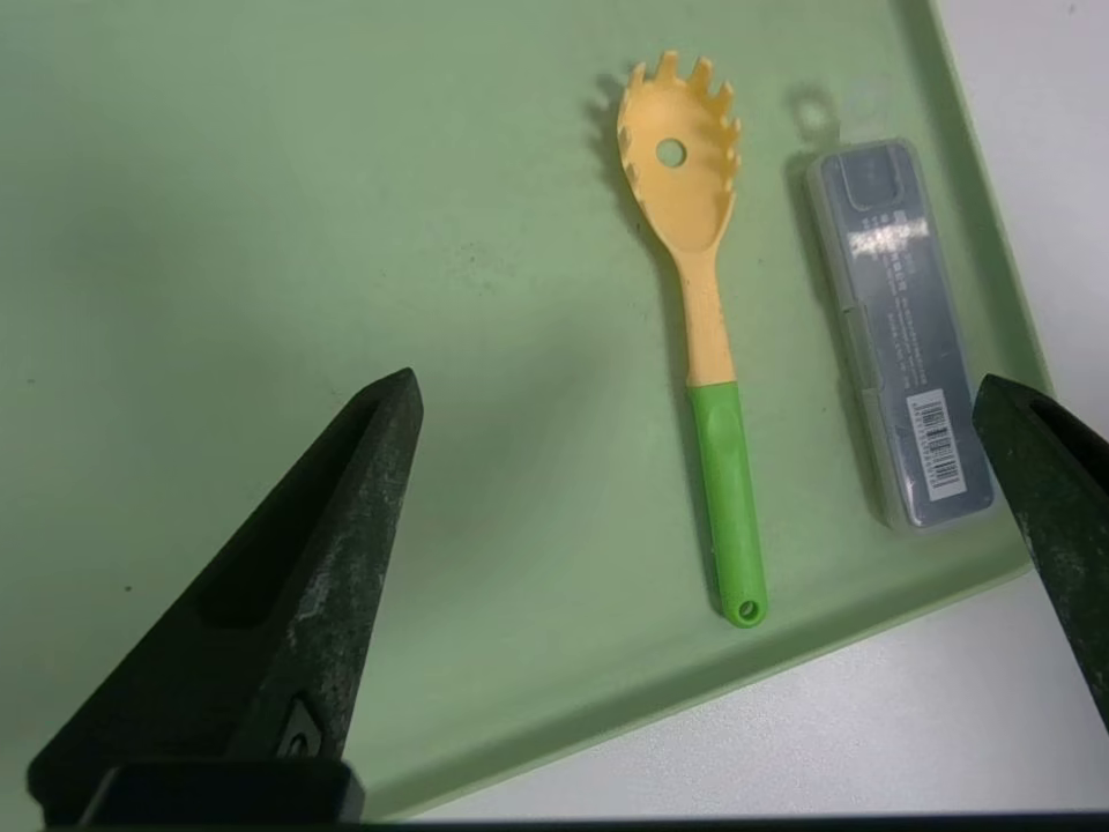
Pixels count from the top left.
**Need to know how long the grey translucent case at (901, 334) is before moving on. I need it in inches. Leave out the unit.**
4.9

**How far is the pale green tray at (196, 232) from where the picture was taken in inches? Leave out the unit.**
8.6

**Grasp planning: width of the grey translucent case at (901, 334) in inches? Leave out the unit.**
1.4

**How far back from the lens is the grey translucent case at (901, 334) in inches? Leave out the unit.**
9.3

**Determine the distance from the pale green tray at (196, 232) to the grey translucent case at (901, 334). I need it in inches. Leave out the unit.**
8.5

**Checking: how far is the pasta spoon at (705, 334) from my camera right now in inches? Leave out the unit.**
9.0

